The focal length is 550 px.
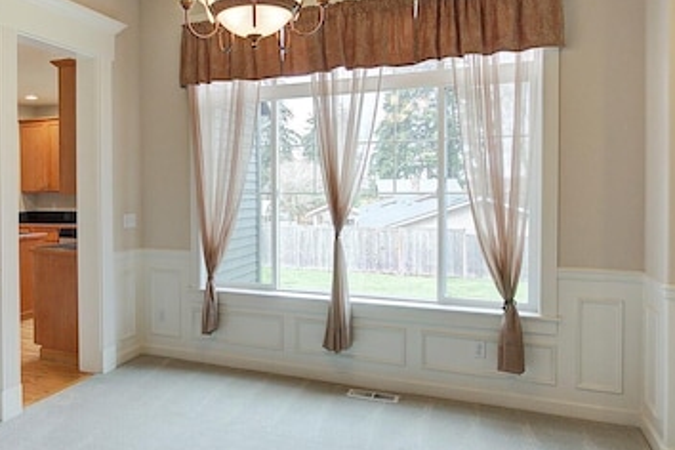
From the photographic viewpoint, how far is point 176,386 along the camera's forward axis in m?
3.83

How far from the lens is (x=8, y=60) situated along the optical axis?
296 cm

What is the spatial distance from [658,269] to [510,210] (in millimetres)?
780

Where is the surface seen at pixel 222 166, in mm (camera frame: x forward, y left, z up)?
(4145, 912, 456)

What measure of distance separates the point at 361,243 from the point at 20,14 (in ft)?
9.11

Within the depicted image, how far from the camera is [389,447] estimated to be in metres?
3.18

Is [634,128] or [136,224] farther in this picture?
[136,224]

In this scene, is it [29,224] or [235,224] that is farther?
[29,224]

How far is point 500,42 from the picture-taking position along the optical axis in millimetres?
3546

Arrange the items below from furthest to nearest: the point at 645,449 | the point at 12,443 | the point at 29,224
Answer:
the point at 29,224 > the point at 645,449 > the point at 12,443

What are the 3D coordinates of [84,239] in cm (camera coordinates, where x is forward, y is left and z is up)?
(395, 196, -12)

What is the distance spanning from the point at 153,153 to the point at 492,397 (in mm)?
3061

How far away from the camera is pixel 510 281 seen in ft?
12.0

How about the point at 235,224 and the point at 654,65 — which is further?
the point at 235,224

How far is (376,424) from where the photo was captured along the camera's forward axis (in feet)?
11.3

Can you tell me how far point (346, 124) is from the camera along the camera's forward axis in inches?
154

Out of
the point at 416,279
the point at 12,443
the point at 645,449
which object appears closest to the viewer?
the point at 12,443

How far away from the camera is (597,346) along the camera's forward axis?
12.1 ft

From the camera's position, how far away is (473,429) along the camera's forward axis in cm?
348

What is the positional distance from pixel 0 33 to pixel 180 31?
5.04 feet

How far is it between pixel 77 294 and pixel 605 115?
3878mm

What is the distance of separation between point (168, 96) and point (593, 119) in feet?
9.78

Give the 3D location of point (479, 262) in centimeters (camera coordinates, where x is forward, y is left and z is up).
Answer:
(390, -89, -23)
